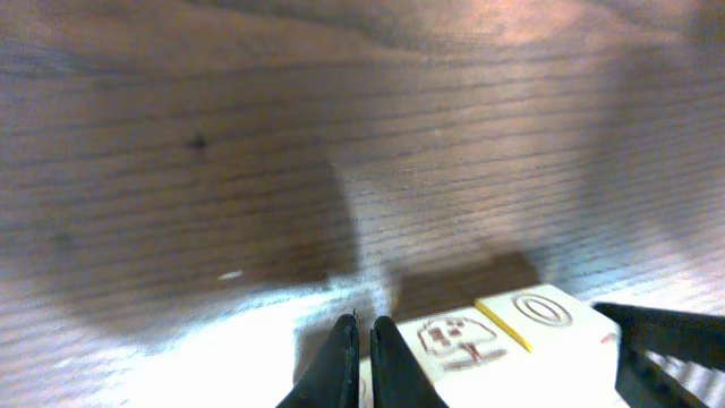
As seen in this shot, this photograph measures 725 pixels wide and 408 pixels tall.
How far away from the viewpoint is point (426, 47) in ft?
0.330

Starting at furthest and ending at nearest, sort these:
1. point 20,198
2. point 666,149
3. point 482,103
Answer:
point 666,149
point 482,103
point 20,198

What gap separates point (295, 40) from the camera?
3.55 inches

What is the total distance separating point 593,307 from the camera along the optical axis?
12.3cm

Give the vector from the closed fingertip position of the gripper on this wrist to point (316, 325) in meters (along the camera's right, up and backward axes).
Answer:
(-0.014, -0.002, -0.014)

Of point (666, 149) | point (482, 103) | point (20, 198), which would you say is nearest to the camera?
point (20, 198)

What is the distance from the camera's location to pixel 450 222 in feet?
0.380

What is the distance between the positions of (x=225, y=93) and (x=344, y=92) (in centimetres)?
3.0

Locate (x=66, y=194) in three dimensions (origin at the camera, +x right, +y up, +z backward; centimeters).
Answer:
(-6.8, 0.2, -8.3)

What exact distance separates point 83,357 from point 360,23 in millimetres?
110

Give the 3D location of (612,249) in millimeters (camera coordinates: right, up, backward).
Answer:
(96, -18, -141)

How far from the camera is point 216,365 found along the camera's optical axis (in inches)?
4.05

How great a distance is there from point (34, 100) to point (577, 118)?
148 millimetres

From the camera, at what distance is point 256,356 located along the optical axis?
106 mm

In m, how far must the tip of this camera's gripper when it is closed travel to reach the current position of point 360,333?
0.021

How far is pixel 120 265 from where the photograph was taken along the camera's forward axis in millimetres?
89

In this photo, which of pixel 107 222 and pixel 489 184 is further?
pixel 489 184

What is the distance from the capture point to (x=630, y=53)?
0.123 meters

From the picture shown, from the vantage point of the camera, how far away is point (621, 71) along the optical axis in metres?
0.123

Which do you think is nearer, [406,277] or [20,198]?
[20,198]

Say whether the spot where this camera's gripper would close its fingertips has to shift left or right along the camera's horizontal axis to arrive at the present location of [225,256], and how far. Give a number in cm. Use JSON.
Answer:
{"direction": "left", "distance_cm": 3.6}

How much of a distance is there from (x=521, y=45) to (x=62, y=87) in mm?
118

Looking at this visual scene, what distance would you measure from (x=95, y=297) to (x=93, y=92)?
4.9 cm

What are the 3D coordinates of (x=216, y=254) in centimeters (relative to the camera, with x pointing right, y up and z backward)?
(-3.9, -1.3, -9.6)

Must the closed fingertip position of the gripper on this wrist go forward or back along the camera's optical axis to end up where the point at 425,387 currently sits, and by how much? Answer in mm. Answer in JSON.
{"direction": "back", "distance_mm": 35}

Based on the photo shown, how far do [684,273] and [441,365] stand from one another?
13.4 centimetres

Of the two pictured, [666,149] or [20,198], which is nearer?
[20,198]
